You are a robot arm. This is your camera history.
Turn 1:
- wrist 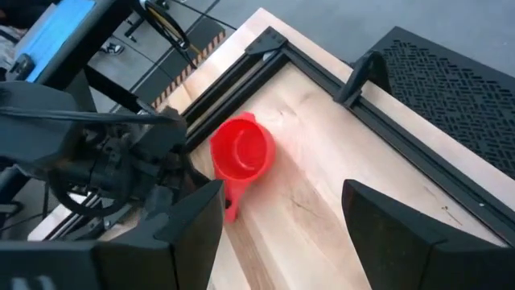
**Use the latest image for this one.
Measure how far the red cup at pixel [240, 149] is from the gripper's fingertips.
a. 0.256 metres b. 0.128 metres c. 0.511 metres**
a

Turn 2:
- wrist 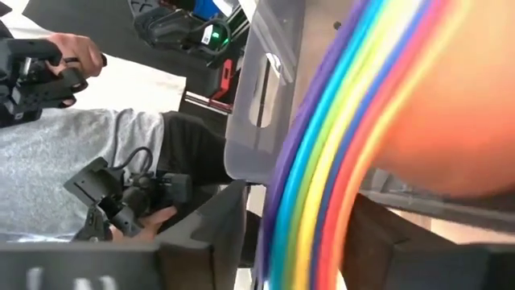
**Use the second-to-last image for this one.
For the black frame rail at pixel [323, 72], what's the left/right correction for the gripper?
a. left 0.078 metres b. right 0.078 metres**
b

